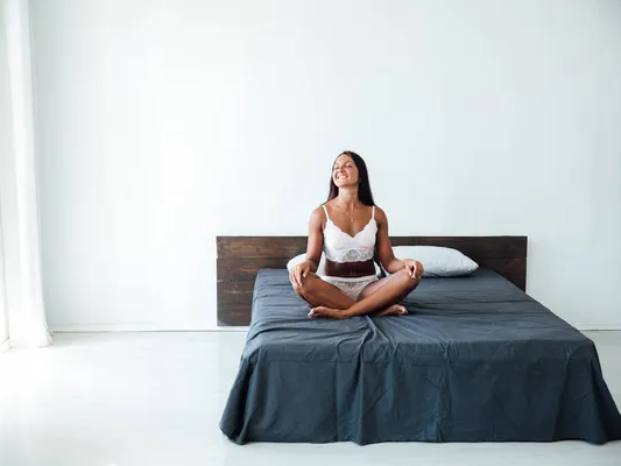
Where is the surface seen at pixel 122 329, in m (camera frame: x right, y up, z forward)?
(-1.17, -0.60, 4.99)

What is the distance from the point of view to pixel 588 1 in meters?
4.85

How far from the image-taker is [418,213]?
4977mm

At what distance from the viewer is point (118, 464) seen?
2949mm

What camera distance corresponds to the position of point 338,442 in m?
3.15

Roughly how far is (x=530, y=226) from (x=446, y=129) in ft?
2.65

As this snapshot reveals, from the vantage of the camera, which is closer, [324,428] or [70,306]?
[324,428]

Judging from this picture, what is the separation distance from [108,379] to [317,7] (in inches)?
97.3

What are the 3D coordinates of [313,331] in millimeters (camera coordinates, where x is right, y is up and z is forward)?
(15, -410, 3336)

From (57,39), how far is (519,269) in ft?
10.3

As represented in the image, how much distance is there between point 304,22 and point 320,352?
95.4 inches

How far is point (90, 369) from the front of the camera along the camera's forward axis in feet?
13.7

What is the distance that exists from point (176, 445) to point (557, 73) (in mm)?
3249

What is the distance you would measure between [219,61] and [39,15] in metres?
1.10

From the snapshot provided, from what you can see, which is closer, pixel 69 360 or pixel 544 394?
pixel 544 394

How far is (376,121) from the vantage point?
193 inches

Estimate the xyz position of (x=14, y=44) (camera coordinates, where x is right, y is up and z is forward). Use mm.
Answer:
(-1622, 1031, 4386)

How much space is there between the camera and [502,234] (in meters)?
5.02

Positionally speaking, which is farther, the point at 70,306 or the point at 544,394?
the point at 70,306

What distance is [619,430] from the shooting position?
124 inches

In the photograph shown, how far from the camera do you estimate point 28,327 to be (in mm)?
4589
